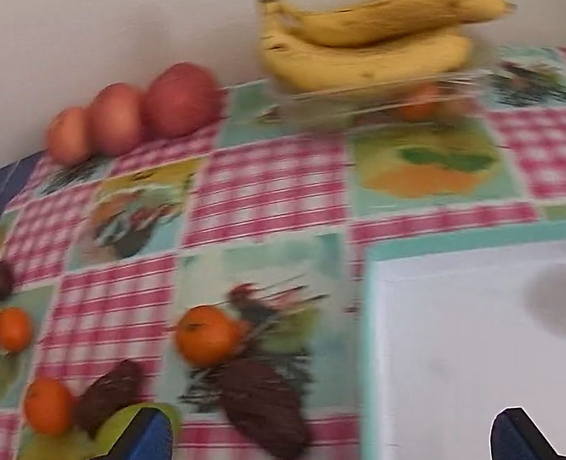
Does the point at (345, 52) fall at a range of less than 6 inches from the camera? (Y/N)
N

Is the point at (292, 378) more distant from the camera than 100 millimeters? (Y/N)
Y

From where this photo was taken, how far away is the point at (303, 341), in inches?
Along the camera's viewing axis, the point at (303, 341) is 9.2 inches out.

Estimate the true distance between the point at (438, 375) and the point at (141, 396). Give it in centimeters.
The direct distance between the point at (438, 375) and the point at (141, 396) works out to 17.3 centimeters.

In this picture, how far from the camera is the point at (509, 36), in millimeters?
The distance from the camera to the point at (509, 36) is 394 millimeters.

